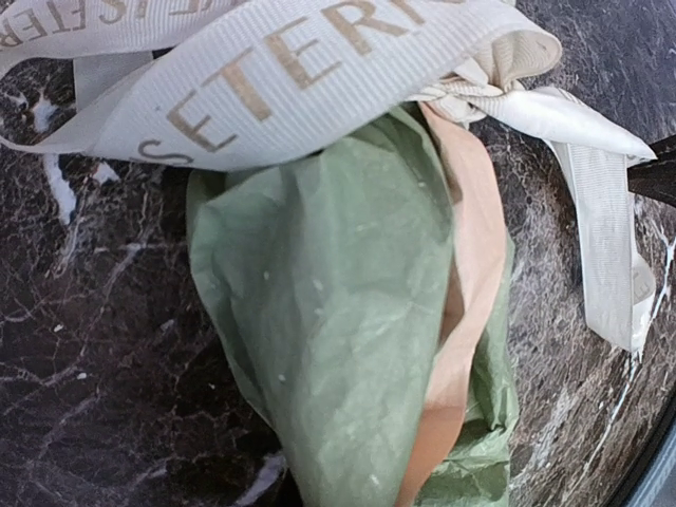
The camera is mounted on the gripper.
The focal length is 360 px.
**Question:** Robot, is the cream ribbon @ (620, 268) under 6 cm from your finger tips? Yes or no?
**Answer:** no

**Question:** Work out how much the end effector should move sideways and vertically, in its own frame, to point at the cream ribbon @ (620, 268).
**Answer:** right by 11.7 cm, up by 3.5 cm

